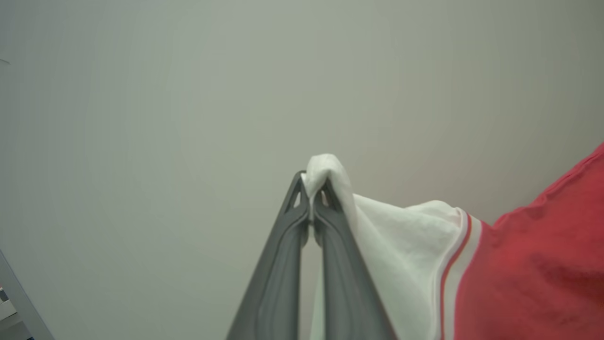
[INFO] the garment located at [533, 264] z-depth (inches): 9
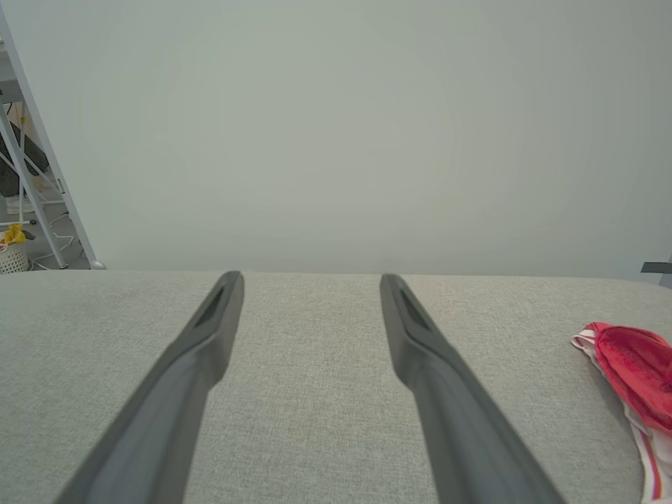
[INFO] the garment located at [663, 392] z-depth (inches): 10
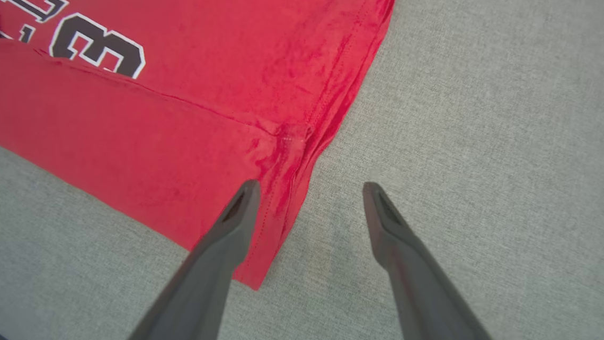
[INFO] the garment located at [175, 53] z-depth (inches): 7
